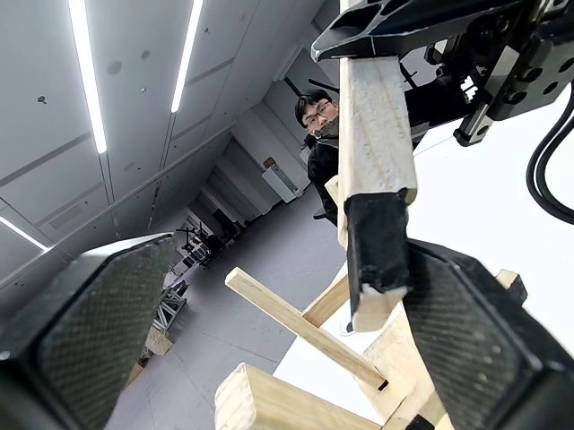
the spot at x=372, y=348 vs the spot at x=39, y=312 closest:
The spot at x=39, y=312
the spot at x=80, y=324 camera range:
2.8 in
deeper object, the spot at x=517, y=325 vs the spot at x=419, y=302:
The spot at x=419, y=302
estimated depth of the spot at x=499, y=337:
2.5 in
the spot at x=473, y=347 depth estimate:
2.7 in
